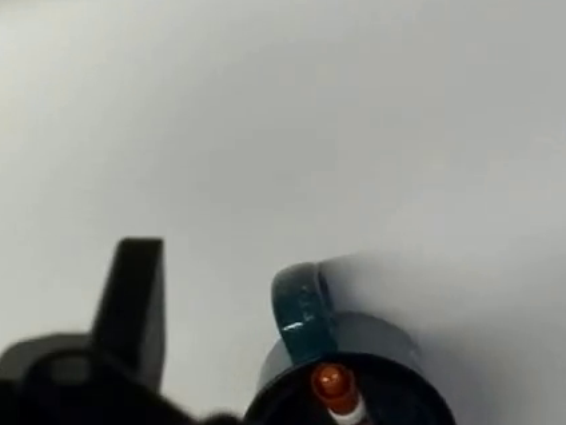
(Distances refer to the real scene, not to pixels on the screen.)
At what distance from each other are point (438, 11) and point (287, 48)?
8.1cm

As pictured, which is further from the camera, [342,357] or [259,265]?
[259,265]

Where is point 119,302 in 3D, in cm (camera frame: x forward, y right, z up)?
(13.4, -2.3, -1.2)

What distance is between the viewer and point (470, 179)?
52.8 cm

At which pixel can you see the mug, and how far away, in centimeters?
[306, 320], 46.3 centimeters

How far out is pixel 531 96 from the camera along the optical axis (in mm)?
520

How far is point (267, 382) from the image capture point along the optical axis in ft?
1.49

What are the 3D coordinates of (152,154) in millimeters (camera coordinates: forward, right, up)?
(532, -71, 32)

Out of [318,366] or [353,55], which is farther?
[353,55]

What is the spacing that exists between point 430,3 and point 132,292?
16.10 inches

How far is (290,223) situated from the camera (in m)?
0.54

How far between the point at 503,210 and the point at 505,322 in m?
0.06

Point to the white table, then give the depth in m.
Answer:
(378, 54), 0.519 m

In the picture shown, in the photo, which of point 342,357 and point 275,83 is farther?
point 275,83

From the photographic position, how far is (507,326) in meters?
0.54

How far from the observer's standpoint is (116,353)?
4.88 inches

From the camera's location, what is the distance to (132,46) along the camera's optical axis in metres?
0.52

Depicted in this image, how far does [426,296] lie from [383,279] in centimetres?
2.5

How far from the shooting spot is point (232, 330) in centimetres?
54.6
